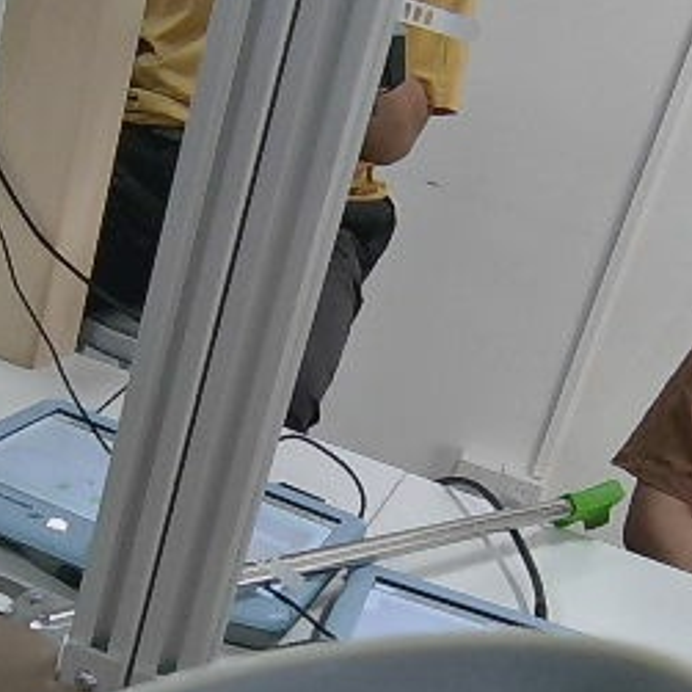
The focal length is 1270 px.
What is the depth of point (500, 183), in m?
2.341
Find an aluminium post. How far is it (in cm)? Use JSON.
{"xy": [238, 255], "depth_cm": 48.7}
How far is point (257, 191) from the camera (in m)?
0.477
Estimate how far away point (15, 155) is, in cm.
118.4
